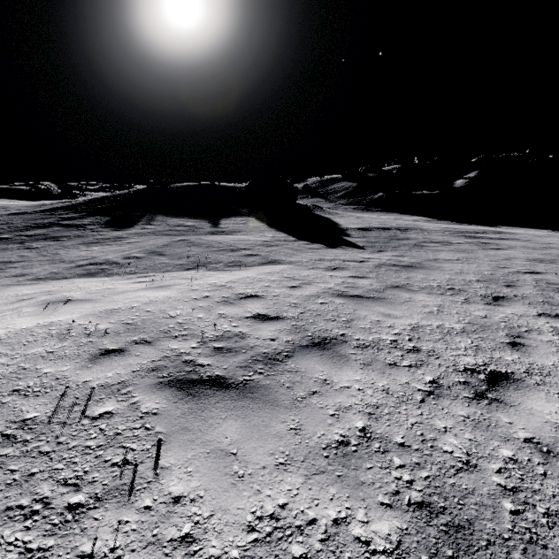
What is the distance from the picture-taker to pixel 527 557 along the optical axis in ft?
5.77

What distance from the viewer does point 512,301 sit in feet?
21.5

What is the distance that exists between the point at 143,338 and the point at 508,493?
411 centimetres

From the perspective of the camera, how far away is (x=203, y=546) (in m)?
1.68

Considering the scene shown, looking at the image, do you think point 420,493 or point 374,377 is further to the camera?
point 374,377

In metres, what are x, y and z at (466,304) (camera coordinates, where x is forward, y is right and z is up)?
(6.25, 4.12, -0.55)

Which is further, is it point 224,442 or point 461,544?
point 224,442

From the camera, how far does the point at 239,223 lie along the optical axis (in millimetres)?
19104

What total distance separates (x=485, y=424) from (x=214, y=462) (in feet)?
8.44

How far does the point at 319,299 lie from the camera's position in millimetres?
5996

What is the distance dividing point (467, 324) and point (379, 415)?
11.3 ft

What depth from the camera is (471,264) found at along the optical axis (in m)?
9.91

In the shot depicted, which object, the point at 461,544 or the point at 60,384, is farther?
the point at 60,384

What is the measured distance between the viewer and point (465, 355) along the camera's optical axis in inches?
160

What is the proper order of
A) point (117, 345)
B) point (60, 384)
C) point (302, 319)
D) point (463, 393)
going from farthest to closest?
point (302, 319), point (117, 345), point (463, 393), point (60, 384)

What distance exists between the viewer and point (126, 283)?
7.20 metres

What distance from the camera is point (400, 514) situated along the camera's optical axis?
196cm

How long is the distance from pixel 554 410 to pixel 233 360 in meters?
3.55

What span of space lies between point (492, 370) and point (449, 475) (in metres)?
2.08

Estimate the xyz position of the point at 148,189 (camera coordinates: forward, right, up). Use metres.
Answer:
(28.83, -13.41, 9.17)

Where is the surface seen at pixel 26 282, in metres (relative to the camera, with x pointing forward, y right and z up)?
(8.28, -7.44, -0.09)

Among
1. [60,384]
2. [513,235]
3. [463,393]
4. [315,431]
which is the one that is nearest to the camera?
[315,431]

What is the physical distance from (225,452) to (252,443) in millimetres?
233
